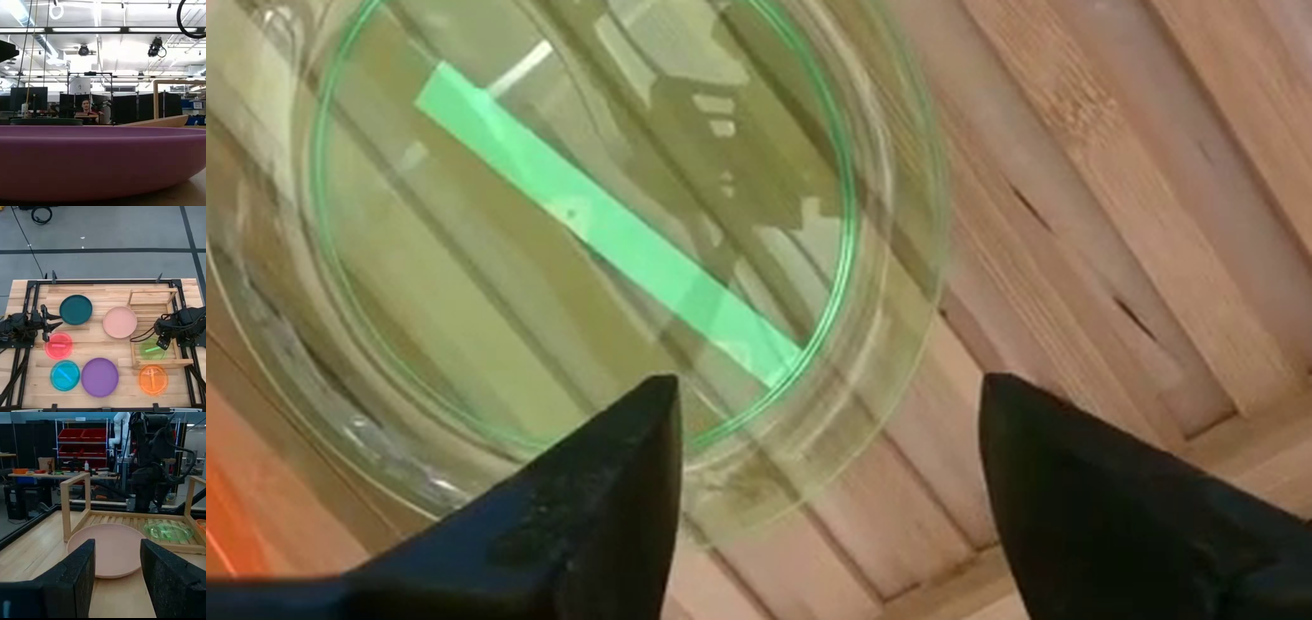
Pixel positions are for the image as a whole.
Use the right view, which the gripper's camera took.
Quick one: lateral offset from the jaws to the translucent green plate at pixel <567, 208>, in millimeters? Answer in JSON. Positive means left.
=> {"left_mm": 49}
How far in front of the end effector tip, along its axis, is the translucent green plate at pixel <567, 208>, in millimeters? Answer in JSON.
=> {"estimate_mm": 58}
